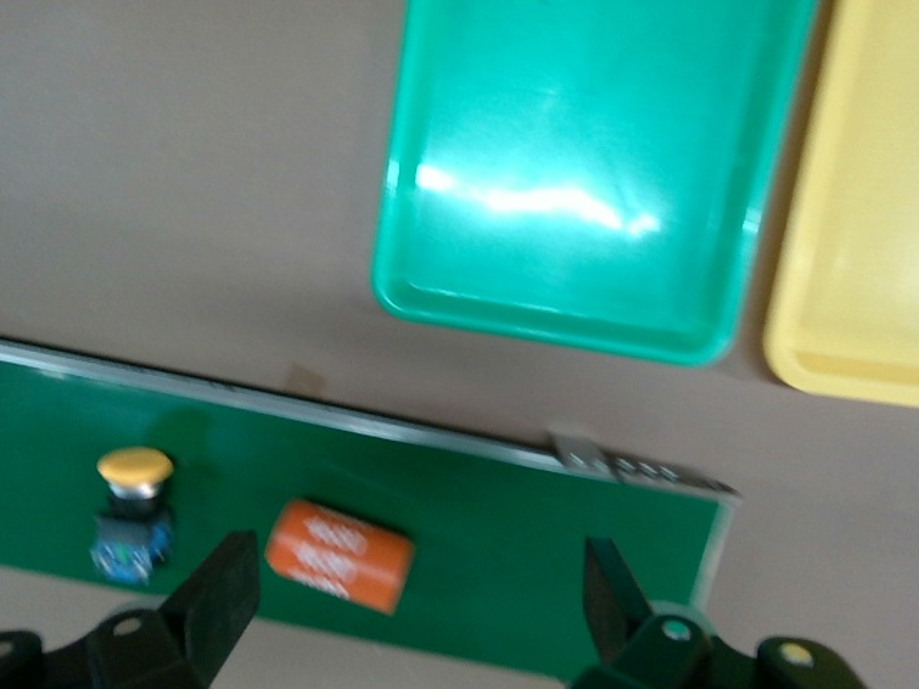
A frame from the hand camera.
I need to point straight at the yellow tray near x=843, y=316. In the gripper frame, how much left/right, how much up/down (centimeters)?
right: 28.9cm, up: 5.4cm

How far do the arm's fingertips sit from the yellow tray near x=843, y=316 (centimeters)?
approximately 37.9cm

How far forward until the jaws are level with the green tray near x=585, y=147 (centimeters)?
approximately 24.3cm

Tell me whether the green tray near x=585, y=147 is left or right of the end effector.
right

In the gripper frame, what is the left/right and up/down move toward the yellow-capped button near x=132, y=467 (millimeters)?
left: 198mm, down: 39mm

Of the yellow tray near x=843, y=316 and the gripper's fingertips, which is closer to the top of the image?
the yellow tray near x=843, y=316

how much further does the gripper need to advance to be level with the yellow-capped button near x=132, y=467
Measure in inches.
approximately 7.3in

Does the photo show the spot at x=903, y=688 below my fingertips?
yes

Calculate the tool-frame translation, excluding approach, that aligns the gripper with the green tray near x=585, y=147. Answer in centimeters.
right: 9.8cm, up: 17.2cm

